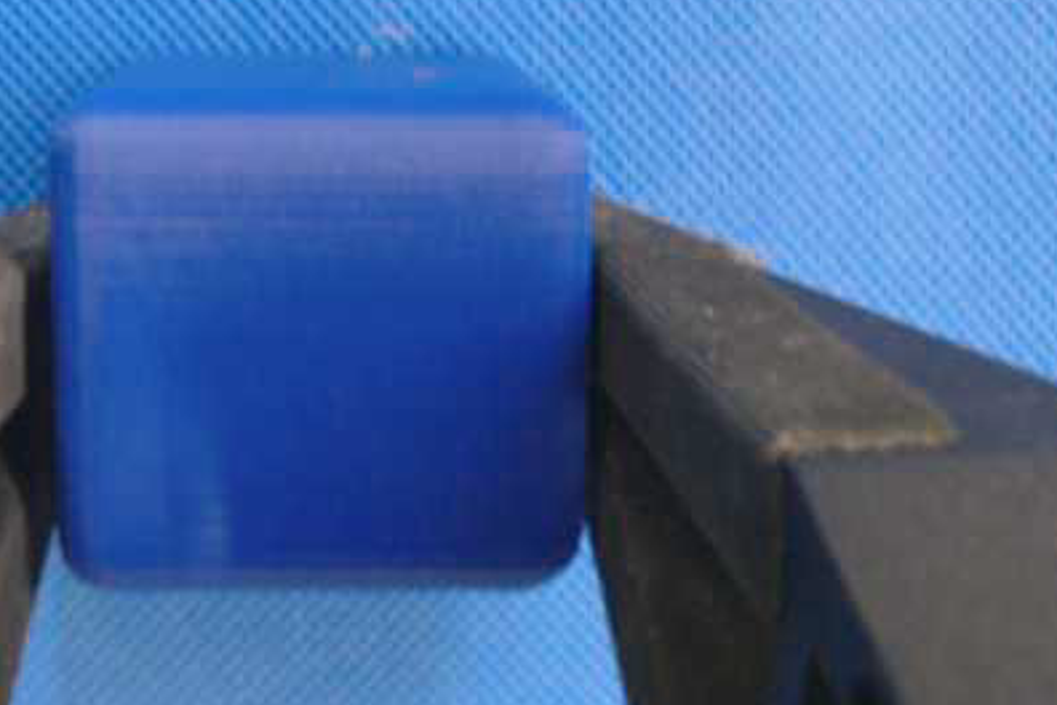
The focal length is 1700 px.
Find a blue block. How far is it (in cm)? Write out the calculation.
Pixel: (318, 265)
Edge pixels: (57, 323), (588, 319)
Size in pixels = sqrt((588 - 57)**2 + (323 - 319)**2) = 531 px
Actual size ~ 4.1 cm
Depth = focal length * actual size / size in pixels = 1700 * 4.1 / 531 = 13.1 cm
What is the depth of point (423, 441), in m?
0.134
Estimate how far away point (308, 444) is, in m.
0.134
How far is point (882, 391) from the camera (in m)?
0.103
